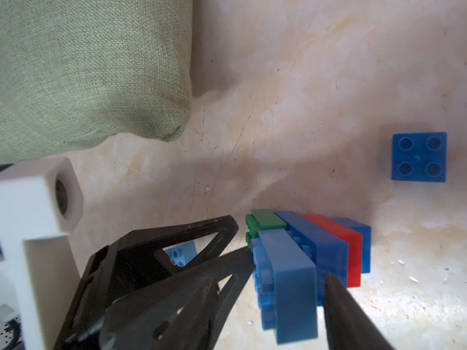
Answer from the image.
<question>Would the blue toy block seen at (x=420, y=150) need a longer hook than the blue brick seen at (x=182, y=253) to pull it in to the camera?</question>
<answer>no</answer>
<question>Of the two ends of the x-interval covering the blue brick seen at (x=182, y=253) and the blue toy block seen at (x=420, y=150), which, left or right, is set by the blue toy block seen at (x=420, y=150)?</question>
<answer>right</answer>
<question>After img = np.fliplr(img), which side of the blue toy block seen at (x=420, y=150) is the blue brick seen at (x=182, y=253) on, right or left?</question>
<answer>right</answer>
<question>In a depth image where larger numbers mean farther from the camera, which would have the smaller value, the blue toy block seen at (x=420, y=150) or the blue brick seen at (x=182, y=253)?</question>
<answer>the blue toy block</answer>
